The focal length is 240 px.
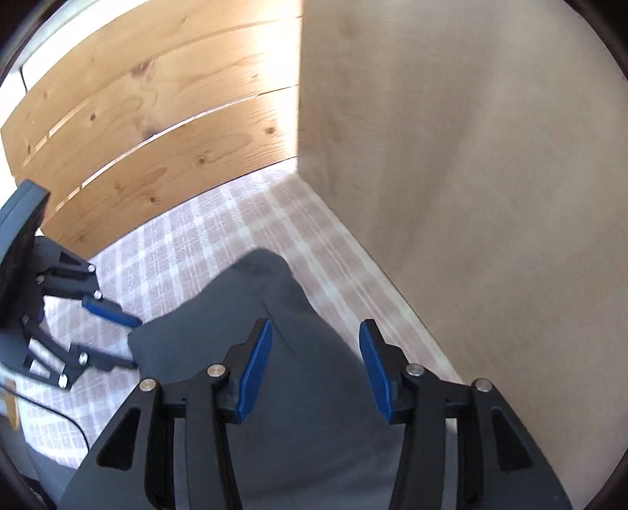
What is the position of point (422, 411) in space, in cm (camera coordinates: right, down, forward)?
(3.1, 4.3, 5.5)

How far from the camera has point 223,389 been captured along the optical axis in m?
0.068

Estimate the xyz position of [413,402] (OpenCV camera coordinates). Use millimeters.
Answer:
(31, 45, 63)

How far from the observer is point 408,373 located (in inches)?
2.88

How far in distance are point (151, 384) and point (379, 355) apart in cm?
8.5

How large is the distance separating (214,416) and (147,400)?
24mm

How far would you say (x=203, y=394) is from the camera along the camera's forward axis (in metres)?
0.061

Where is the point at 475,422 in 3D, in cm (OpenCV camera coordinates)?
(4.8, 4.8, 4.8)

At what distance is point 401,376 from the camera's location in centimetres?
7.4

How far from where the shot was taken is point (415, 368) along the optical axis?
0.249 ft

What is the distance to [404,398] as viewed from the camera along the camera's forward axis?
6.6 cm

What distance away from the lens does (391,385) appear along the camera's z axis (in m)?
0.070

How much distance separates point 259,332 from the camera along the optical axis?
0.103 metres

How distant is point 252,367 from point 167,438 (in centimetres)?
4.2

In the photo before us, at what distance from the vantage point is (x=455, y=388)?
68 millimetres
